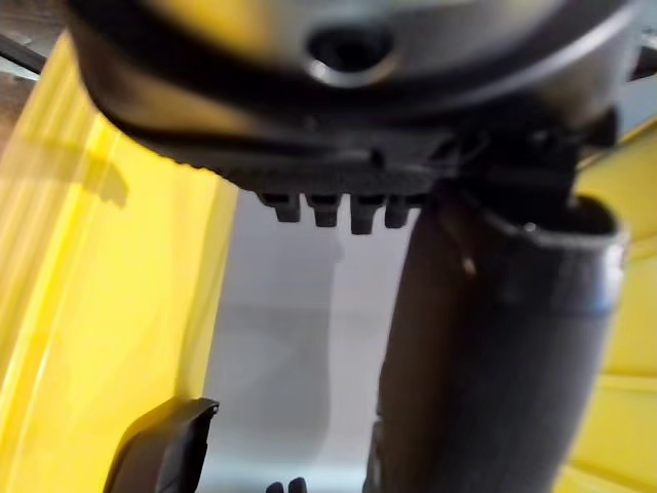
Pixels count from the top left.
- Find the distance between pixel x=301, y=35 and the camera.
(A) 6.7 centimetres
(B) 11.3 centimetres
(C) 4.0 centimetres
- C
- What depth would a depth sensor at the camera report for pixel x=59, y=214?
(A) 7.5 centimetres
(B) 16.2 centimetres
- B
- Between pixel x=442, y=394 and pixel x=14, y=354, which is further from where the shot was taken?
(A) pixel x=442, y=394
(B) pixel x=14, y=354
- B
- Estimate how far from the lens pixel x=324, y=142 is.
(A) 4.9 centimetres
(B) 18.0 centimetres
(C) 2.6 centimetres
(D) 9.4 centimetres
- A
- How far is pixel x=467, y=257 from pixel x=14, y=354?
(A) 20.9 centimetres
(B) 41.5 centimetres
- A
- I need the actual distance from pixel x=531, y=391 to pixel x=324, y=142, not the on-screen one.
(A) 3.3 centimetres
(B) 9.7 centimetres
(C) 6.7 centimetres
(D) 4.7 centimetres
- D
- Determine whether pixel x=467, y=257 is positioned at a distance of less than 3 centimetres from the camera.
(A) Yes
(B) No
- B
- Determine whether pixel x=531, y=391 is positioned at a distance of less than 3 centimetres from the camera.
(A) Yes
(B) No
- B
